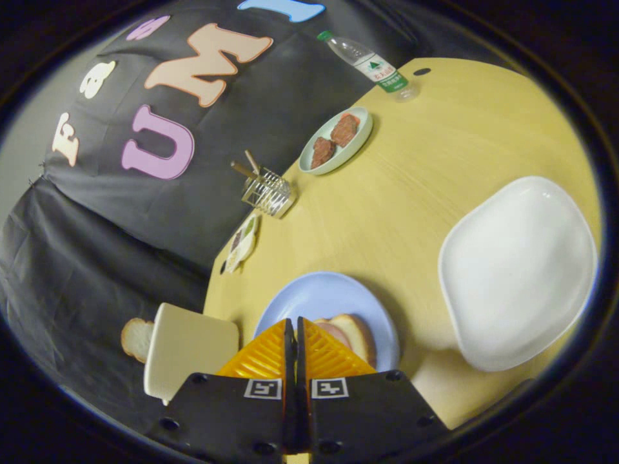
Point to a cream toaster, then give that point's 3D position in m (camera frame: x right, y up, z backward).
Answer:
[189, 351], at (-0.179, -0.207, -0.232)

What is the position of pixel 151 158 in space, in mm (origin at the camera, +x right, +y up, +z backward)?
(-583, 326, -585)

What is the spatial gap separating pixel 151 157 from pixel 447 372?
957 mm

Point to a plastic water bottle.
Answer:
(371, 64)

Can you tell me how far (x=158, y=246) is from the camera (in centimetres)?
80.3

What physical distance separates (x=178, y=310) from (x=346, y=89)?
2.647 feet

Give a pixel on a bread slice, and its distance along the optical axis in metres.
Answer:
(137, 338), 0.215 metres

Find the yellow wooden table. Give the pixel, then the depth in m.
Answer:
(415, 187), 0.227 m

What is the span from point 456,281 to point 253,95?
72.5 cm

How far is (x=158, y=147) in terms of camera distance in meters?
0.57

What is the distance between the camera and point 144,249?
74.4cm

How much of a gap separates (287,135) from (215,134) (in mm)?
247

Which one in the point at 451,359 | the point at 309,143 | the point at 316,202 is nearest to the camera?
the point at 451,359

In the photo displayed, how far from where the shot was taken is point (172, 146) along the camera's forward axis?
0.58m

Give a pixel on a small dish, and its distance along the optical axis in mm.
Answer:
(241,247), 556 mm

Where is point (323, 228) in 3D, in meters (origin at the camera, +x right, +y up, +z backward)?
(0.022, 0.007, -0.331)

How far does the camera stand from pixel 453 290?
12.8 cm

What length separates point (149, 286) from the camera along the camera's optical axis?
0.67 meters

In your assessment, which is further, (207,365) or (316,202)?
(316,202)

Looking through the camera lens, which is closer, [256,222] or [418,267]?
[418,267]

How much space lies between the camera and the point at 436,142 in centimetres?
22.4

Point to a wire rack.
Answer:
(267, 192)

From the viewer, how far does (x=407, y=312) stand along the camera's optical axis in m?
0.16
